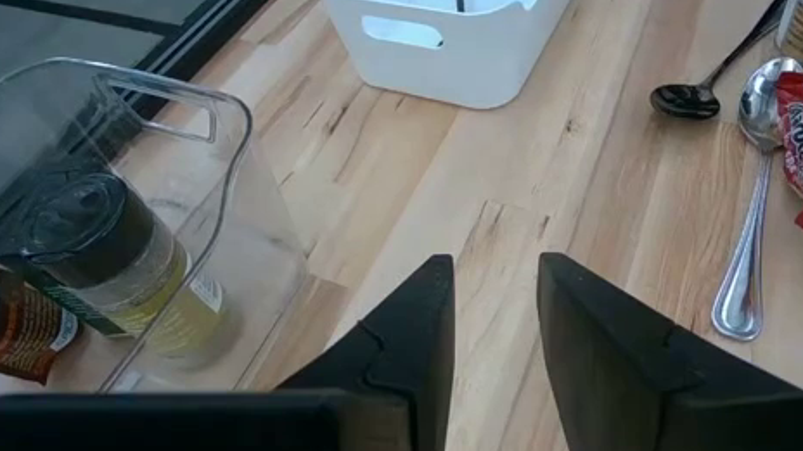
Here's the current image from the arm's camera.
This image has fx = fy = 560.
Seen through the back of a slide of this image, which side holds the dark-lidded jar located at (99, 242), right or left?
right
Pushing the dark-lidded jar rightward: does that bring it nearer the image centre?
yes
